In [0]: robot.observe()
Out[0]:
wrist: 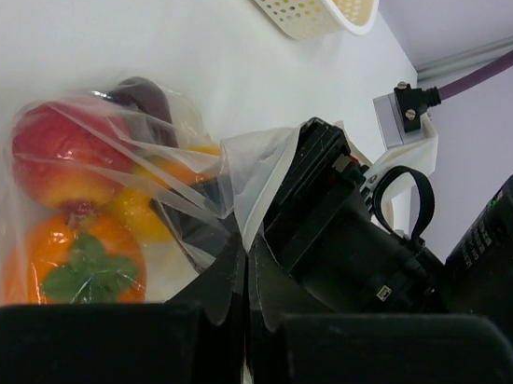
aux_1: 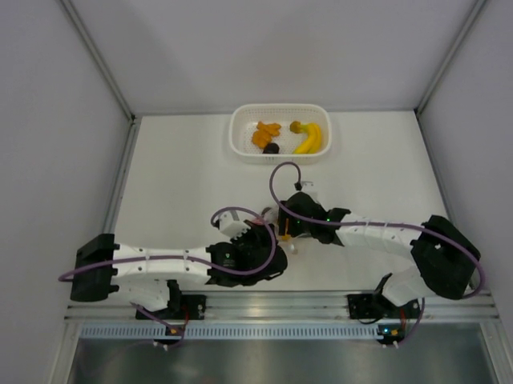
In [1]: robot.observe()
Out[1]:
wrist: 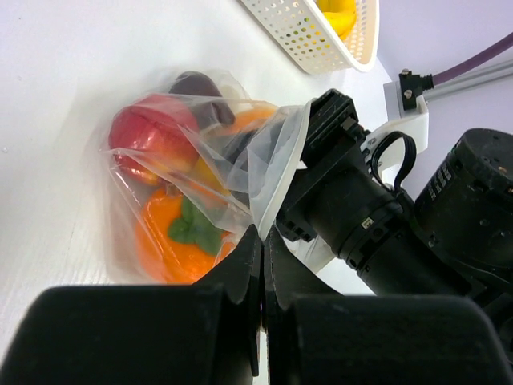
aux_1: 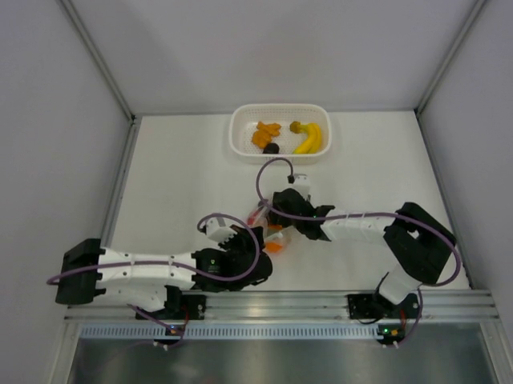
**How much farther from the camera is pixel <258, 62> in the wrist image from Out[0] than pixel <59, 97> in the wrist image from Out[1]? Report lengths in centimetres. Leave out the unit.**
18.5

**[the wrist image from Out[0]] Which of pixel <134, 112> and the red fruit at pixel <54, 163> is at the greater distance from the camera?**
pixel <134, 112>

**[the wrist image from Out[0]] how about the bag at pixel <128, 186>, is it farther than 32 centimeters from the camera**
No.

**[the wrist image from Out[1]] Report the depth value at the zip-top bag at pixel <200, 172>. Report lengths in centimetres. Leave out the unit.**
22.8

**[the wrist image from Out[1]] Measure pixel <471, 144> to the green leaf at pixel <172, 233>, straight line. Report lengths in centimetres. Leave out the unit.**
19.7

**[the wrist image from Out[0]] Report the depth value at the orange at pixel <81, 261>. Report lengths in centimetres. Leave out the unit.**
20.6

